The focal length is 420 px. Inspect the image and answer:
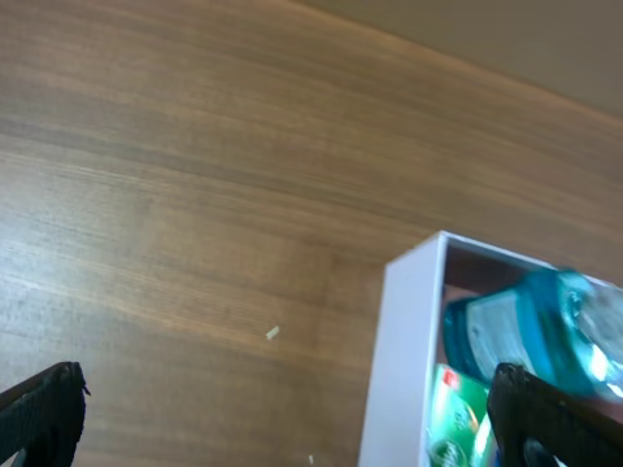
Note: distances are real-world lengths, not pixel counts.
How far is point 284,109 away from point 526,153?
277 mm

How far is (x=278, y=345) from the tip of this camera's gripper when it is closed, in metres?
0.249

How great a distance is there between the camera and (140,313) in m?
0.317

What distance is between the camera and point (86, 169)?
34.4 cm

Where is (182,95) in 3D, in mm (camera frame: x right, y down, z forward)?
(-123, -131, 393)

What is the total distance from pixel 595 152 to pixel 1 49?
63.6cm

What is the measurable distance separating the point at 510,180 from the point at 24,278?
467 mm

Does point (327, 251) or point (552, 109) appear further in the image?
point (552, 109)

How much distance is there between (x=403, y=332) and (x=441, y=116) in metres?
0.263

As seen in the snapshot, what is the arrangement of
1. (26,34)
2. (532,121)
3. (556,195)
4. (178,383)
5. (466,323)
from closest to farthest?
(178,383) → (466,323) → (26,34) → (556,195) → (532,121)

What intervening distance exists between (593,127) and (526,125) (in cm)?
10.0

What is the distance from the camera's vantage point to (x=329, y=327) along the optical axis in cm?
35.4

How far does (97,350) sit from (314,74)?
1.089ft

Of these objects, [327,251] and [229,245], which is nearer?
[229,245]

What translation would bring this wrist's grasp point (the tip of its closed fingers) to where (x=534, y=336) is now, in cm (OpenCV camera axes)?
(14.9, 3.2, 18.2)

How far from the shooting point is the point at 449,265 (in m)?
0.347

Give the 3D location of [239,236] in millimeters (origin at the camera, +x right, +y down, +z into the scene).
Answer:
(-62, 3, 360)

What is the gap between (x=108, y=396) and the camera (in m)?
0.292

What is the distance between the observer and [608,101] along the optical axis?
0.534 meters

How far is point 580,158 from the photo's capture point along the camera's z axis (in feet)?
1.653

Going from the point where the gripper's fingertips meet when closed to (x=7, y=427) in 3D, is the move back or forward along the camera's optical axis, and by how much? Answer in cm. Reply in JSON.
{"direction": "back", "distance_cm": 2.7}

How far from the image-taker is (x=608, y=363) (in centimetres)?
24.8

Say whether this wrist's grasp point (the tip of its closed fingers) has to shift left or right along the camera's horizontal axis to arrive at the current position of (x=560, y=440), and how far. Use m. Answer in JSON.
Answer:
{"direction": "right", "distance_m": 0.048}

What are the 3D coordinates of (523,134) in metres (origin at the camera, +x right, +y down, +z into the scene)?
(0.241, -0.113, 0.493)

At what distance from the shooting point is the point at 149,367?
306 mm

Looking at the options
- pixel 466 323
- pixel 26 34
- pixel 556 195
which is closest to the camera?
pixel 466 323

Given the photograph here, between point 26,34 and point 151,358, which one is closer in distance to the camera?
point 151,358
